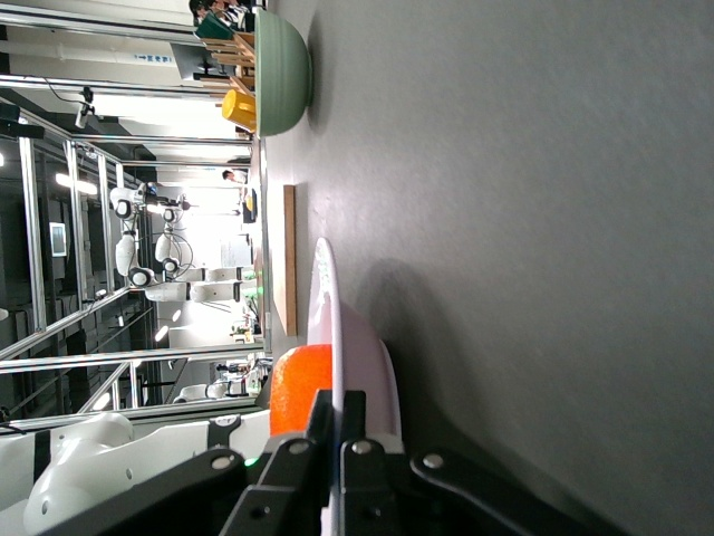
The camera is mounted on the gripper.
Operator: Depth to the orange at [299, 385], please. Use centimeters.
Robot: 20.9 centimeters.
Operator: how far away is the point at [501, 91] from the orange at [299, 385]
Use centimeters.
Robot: 15.4 centimeters.
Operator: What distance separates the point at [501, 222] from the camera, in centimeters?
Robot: 12.9 centimeters.
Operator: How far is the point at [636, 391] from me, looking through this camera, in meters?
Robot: 0.085 meters.
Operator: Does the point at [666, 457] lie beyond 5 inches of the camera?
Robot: Nope.
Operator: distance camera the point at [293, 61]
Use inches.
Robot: 17.2 inches.
